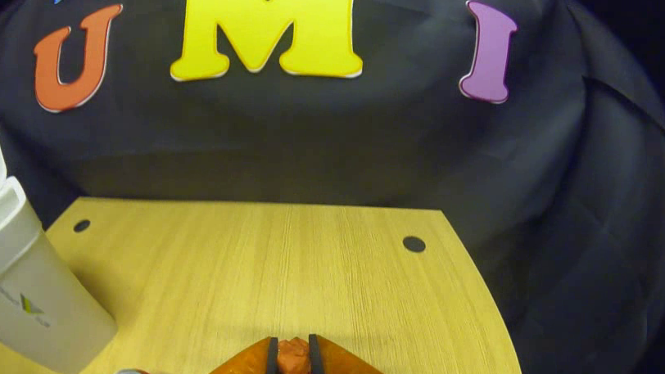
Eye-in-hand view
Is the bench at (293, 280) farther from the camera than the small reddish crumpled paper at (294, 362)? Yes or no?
yes
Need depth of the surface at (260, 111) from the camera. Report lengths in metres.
roughly 0.460 metres
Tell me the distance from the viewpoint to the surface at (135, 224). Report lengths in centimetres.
roughly 46.7 centimetres
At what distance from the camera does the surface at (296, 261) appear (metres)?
roughly 0.458 metres
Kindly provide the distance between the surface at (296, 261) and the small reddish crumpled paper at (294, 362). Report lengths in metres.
roughly 0.364 metres
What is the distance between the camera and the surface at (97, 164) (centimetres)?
roughly 43.8 centimetres
